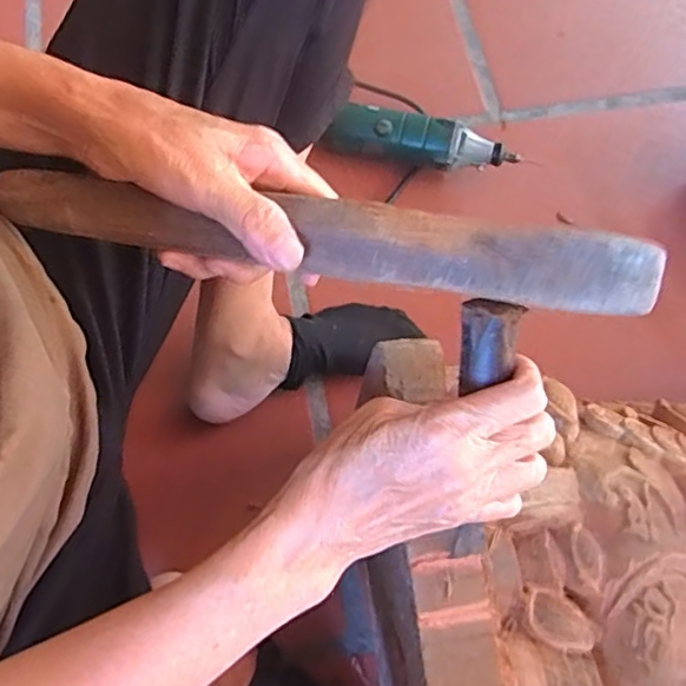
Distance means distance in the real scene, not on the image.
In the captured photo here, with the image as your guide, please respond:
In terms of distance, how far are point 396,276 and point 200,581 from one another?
16.1 cm

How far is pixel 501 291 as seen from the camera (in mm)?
295

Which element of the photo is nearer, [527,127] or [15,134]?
[15,134]

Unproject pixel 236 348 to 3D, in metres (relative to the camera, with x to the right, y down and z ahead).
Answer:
(-0.089, 0.005, 0.553)

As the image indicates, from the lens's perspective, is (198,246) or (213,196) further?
(198,246)

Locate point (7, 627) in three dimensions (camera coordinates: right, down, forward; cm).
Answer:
(-15.7, 13.3, 30.8)

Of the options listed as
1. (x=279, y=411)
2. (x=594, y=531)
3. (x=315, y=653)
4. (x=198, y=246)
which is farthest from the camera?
(x=279, y=411)

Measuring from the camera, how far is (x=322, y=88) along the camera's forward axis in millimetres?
435

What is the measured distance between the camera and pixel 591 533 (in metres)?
0.390

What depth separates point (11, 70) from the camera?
1.051 feet

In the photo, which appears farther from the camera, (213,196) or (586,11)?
(586,11)

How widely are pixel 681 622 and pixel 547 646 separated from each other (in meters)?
0.079

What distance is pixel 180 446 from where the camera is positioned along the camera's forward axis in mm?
599

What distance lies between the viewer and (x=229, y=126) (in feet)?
1.059

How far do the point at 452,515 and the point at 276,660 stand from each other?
273 mm

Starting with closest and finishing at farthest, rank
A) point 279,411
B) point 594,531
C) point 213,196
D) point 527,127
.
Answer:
point 213,196 → point 594,531 → point 279,411 → point 527,127

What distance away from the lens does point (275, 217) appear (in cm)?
30.6

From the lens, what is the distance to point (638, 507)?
0.394 meters

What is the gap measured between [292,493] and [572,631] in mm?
184

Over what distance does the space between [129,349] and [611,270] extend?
28.4 centimetres

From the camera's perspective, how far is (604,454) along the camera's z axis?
1.387ft

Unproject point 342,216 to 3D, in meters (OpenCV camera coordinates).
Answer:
(0.000, -0.060, 0.316)

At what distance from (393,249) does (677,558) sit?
0.829 feet
